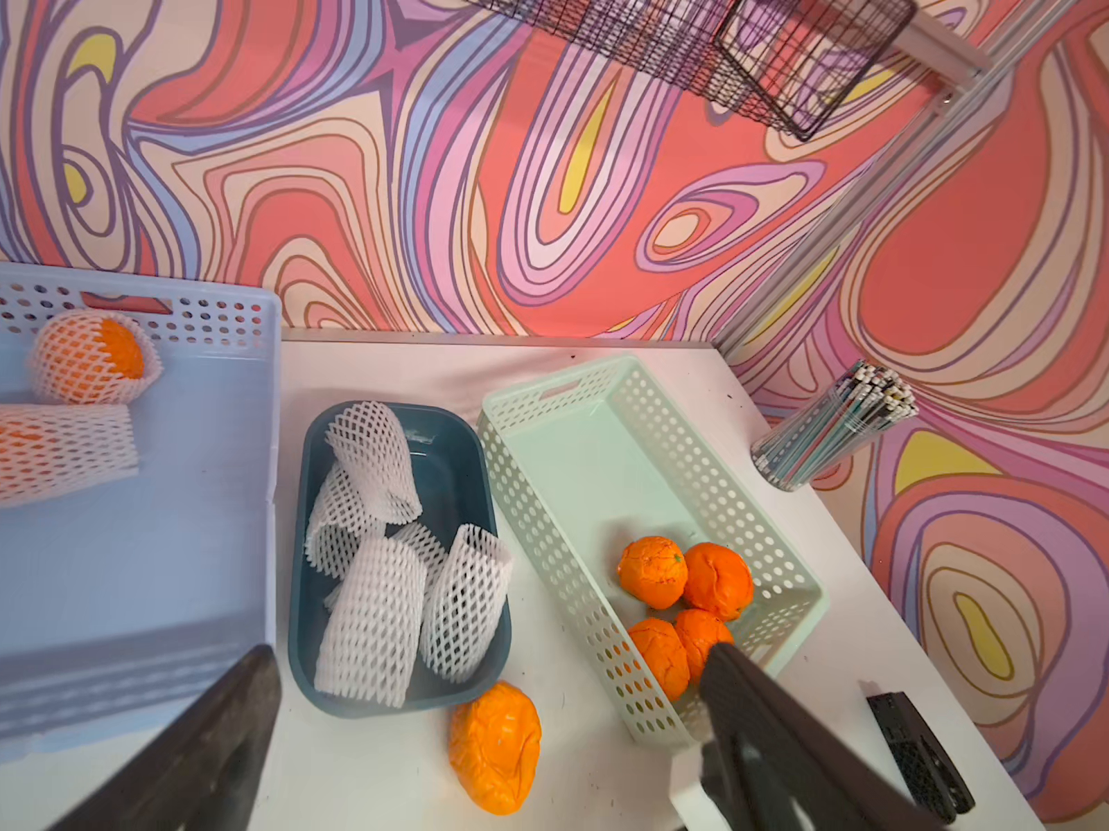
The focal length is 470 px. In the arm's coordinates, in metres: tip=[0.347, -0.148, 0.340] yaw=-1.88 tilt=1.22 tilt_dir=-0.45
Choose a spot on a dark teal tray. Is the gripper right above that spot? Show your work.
Dark teal tray: at (455, 444)
Spot straight below the gripper: (326, 798)
Error right in the picture ≈ 0.063 m
Error up in the picture ≈ 0.268 m
Picture right, in the arm's axes = (cos(yaw), sin(yaw)) = (cos(-1.88), sin(-1.88)) = (-0.304, -0.953)
Picture up, in the arm's axes = (-sin(yaw), cos(yaw)) = (0.953, -0.304)
Move = error right × picture right + error up × picture up = 0.063 × (-0.304, -0.953) + 0.268 × (0.953, -0.304) = (0.236, -0.142) m
New position = tip + move = (0.347, -0.148) + (0.236, -0.142) = (0.583, -0.290) m
Distance to move = √(0.236² + (-0.142)²) = 0.275 m
Lined up (within 0.02 m)? 0.275 ≥ 0.02, so no
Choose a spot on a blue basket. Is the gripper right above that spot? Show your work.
Blue basket: at (60, 576)
Spot straight below the gripper: (326, 798)
Error right in the picture ≈ -0.216 m
Error up in the picture ≈ 0.116 m
Picture right, in the arm's axes = (cos(yaw), sin(yaw)) = (cos(-1.88), sin(-1.88)) = (-0.304, -0.953)
Picture up, in the arm's axes = (-sin(yaw), cos(yaw)) = (0.953, -0.304)
Move = error right × picture right + error up × picture up = -0.216 × (-0.304, -0.953) + 0.116 × (0.953, -0.304) = (0.176, 0.171) m
New position = tip + move = (0.347, -0.148) + (0.176, 0.171) = (0.523, 0.023) m
Distance to move = √(0.176² + 0.171²) = 0.245 m
Lined up (within 0.02 m)? 0.245 ≥ 0.02, so no
